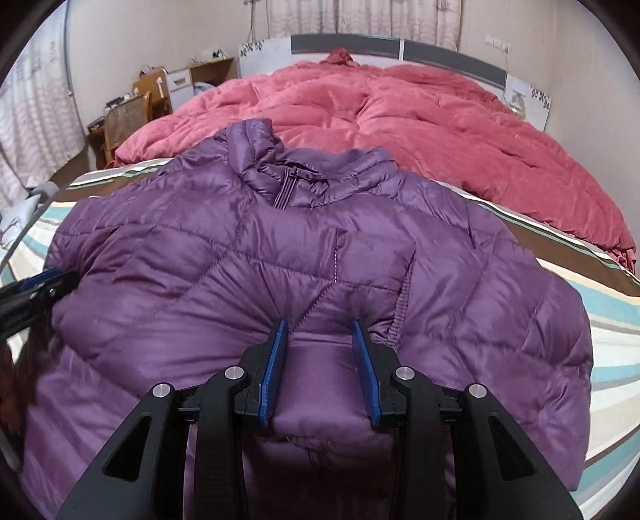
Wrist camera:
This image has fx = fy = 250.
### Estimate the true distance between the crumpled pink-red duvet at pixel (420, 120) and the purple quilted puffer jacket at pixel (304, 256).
50.3 centimeters.

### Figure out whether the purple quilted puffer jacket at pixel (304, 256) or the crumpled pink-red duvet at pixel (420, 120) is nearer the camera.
The purple quilted puffer jacket.

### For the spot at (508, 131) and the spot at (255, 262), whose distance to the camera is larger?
The spot at (508, 131).

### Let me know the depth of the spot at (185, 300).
12.4 centimeters.

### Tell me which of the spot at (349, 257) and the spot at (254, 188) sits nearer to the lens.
The spot at (349, 257).

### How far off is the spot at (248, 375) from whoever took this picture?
7.2 centimeters.

